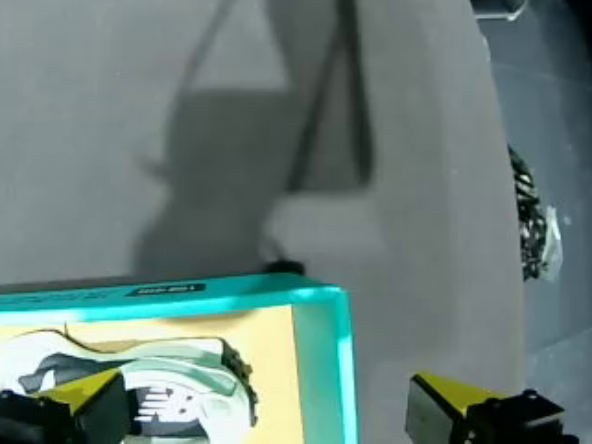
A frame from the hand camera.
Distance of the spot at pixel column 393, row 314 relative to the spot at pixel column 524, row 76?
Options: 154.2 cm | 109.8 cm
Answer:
154.2 cm
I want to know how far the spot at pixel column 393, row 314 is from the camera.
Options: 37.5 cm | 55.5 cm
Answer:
37.5 cm
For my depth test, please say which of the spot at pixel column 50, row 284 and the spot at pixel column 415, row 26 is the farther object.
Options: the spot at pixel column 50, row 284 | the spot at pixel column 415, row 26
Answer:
the spot at pixel column 415, row 26
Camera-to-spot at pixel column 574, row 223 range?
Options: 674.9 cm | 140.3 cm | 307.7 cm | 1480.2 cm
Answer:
140.3 cm
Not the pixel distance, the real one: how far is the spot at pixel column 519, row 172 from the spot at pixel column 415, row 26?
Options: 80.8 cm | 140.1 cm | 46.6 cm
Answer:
80.8 cm
